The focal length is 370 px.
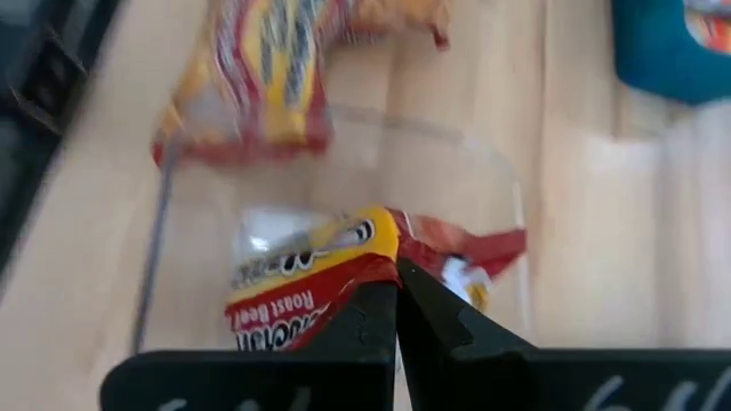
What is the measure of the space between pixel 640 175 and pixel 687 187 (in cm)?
5.2

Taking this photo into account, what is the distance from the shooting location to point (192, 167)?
9.61 inches

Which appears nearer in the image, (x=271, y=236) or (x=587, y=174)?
(x=271, y=236)

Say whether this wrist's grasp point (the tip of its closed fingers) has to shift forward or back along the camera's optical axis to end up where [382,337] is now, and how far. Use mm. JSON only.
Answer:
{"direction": "back", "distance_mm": 48}

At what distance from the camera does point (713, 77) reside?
0.323 m

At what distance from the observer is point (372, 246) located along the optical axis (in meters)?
0.103

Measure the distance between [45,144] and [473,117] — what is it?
0.299 m

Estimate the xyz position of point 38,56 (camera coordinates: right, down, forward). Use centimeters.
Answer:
(-17.8, -8.3, 20.0)

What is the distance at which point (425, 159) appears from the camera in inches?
11.21

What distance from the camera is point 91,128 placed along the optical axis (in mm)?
235

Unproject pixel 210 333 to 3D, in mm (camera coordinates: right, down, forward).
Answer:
(-93, 77, 224)

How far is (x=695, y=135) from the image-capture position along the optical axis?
35.7 cm

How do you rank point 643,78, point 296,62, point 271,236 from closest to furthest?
point 296,62 < point 271,236 < point 643,78

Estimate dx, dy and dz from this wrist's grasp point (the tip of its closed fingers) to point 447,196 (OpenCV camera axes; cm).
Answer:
(5.4, -2.7, 17.4)

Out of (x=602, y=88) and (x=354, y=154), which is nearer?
(x=354, y=154)

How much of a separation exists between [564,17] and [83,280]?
448mm

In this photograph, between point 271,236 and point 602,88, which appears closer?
point 271,236

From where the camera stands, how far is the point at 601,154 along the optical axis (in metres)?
0.326

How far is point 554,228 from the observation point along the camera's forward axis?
0.985 ft

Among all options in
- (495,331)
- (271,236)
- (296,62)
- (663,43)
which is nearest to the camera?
(495,331)

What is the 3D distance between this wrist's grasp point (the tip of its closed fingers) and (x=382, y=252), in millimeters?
12

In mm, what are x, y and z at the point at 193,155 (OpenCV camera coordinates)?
(-110, -34, 239)

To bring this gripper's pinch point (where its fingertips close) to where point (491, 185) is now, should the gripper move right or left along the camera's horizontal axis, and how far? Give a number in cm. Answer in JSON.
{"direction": "right", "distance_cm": 9.2}

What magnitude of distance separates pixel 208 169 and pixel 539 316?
26.6 cm

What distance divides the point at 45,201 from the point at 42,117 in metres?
0.050

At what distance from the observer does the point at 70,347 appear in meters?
0.208

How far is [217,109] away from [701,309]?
1.376 feet
